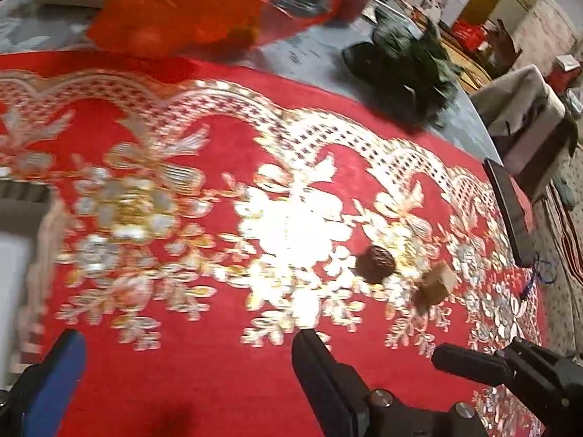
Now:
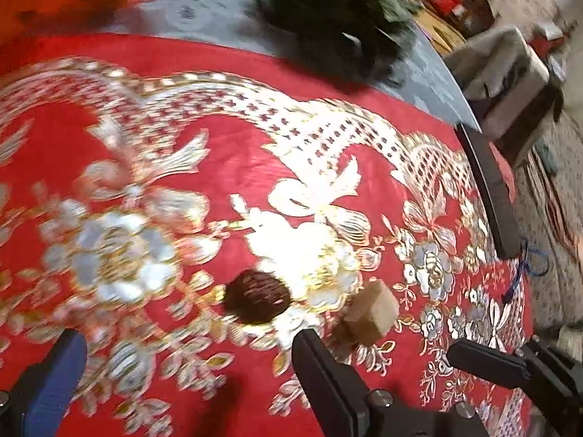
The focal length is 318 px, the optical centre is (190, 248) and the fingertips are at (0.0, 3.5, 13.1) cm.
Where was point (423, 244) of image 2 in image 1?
[464, 246]
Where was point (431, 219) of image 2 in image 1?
[467, 228]
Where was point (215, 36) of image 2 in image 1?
[319, 81]
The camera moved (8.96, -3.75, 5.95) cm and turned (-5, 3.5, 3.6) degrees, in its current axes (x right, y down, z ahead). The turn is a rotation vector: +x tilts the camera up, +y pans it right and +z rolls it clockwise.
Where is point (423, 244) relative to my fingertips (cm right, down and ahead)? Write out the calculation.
In image 1: (464, 246)
Lens distortion: too large to triangulate
Estimated depth: about 18.7 cm
Right of the camera: about 17.1 cm
Down from the camera: about -0.2 cm
Offset = (right, down, depth) - fingertips = (17.1, -0.2, 18.7) - (0.0, 3.5, 13.1) = (17.1, -3.7, 5.6) cm
Between the fingers? no
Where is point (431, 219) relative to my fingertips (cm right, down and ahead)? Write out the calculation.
In image 1: (467, 228)
Lens distortion: too large to triangulate
Estimated depth: about 19.7 cm
Right of the camera: about 19.0 cm
Down from the camera: about -2.3 cm
Offset = (right, down, depth) - fingertips = (19.0, -2.3, 19.7) - (0.0, 3.5, 13.1) = (19.0, -5.8, 6.6) cm
Between the fingers? no
